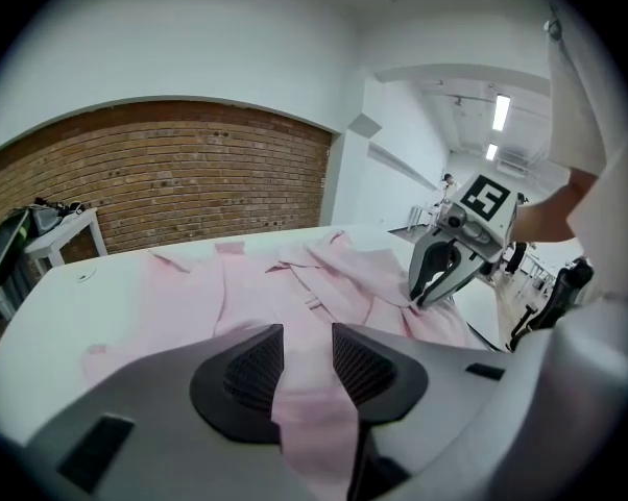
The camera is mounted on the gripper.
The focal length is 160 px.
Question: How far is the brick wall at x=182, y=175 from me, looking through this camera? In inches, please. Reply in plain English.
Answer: The brick wall at x=182, y=175 sits 33.3 in from the camera.

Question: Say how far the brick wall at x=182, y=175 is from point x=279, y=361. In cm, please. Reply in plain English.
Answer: The real-world distance between the brick wall at x=182, y=175 and point x=279, y=361 is approximately 133.4 cm.

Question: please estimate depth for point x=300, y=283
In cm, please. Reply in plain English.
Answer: From the lens, point x=300, y=283 is about 26.5 cm away.

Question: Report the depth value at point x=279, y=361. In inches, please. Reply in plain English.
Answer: Point x=279, y=361 appears at a camera distance of 3.6 in.

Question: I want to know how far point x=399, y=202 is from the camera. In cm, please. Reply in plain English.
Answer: Measured from the camera, point x=399, y=202 is 315.6 cm away.

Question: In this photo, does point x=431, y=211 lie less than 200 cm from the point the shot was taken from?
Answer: no

